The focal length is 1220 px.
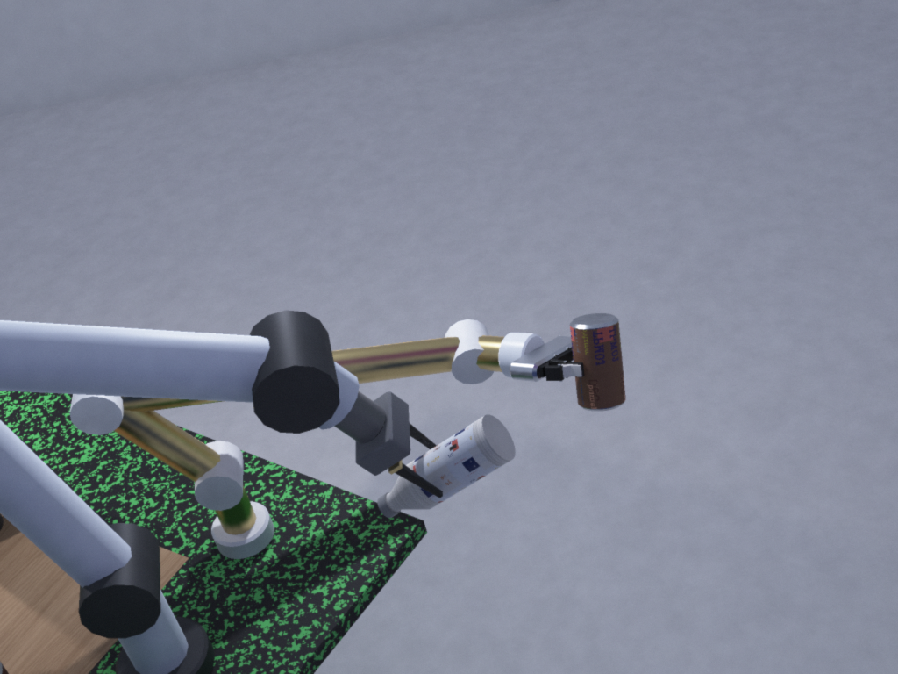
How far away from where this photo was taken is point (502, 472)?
279.9cm

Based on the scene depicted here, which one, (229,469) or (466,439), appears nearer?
(466,439)

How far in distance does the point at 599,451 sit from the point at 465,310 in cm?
67.4

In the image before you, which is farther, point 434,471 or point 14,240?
point 14,240

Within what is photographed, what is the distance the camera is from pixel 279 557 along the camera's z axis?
1.752 meters

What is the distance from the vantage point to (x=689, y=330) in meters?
3.058

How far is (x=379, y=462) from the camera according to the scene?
4.703 feet

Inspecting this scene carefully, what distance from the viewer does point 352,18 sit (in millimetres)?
4681

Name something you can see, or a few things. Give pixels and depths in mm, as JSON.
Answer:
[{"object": "can", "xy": [598, 362], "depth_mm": 1639}]

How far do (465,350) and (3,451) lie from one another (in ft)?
2.186

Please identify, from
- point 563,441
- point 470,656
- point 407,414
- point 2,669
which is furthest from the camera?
point 563,441

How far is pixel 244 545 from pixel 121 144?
3.021 m

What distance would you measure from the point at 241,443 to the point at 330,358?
1741 millimetres

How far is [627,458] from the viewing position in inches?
108.59

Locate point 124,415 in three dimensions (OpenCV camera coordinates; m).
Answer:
(-0.424, 0.103, 1.601)

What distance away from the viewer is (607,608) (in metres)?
2.450

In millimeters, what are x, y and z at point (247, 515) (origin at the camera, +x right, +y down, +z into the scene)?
(-287, 255, 1746)

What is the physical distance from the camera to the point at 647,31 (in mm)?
4354
